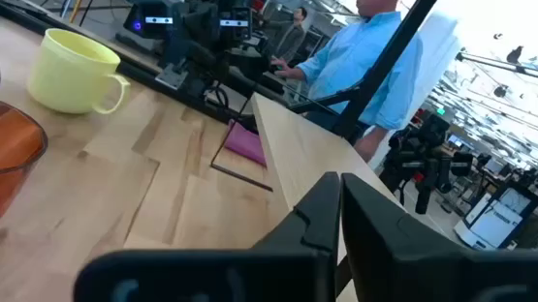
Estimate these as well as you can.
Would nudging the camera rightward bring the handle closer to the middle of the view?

no

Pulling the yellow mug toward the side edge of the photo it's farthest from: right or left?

right

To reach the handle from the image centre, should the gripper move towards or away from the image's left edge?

towards

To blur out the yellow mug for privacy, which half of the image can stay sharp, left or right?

right

